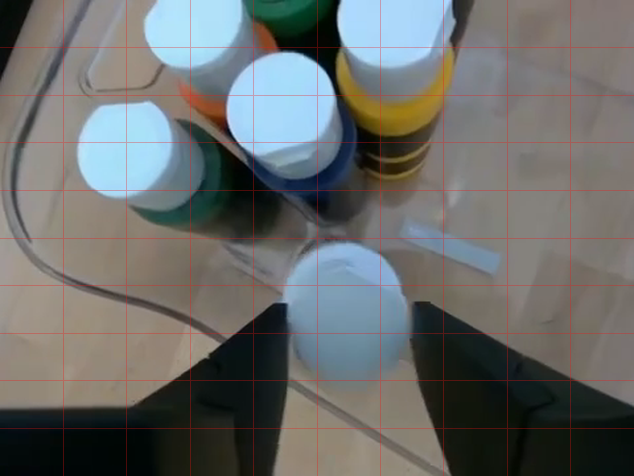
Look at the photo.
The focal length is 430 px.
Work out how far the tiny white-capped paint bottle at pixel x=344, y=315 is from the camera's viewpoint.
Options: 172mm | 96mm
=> 96mm
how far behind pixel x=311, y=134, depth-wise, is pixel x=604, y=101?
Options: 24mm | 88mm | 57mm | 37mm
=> 88mm
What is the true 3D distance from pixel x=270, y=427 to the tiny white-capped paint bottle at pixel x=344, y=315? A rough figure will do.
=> 28mm
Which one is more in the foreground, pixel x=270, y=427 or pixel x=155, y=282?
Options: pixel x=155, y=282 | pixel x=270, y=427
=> pixel x=270, y=427
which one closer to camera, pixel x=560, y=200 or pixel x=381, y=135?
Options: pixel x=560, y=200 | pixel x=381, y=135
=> pixel x=381, y=135
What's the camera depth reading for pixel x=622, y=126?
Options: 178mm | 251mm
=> 178mm
